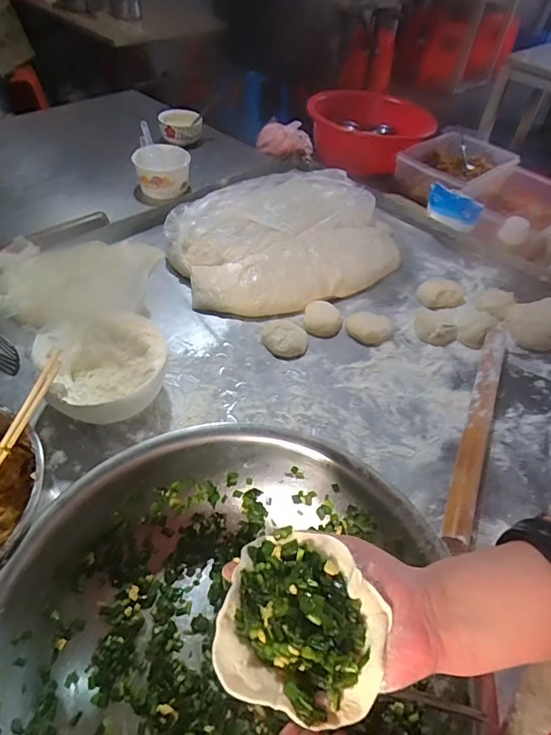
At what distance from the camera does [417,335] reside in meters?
0.734

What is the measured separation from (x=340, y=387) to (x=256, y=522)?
0.236 metres

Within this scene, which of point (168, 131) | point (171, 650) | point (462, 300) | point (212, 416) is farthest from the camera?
point (168, 131)

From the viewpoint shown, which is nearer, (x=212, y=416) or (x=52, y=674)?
(x=52, y=674)

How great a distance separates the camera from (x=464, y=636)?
0.939 feet

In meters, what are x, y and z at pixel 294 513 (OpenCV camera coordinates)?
(0.021, 0.163, 0.501)

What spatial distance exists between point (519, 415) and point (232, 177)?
74.6 centimetres

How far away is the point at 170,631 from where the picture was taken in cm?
43.3

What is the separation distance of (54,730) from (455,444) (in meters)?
0.513

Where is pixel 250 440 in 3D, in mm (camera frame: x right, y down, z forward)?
(-26, 76, 472)

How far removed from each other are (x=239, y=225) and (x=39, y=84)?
218.4 cm

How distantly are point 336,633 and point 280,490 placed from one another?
0.225m

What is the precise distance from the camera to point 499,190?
1.050 metres

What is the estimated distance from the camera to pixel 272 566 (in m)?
0.304

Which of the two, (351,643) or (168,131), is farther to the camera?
(168,131)

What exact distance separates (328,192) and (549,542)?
75.5cm

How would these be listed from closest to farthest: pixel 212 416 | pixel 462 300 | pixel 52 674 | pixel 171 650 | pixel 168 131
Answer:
pixel 52 674 < pixel 171 650 < pixel 212 416 < pixel 462 300 < pixel 168 131

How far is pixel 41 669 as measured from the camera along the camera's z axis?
0.377 meters

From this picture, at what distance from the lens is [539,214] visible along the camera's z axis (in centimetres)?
108.3

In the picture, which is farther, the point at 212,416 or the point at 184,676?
the point at 212,416

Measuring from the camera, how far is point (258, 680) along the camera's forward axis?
26.6 centimetres

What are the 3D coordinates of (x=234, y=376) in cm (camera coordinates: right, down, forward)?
(-5.9, 1.3, 65.9)

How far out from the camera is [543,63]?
2.194 meters
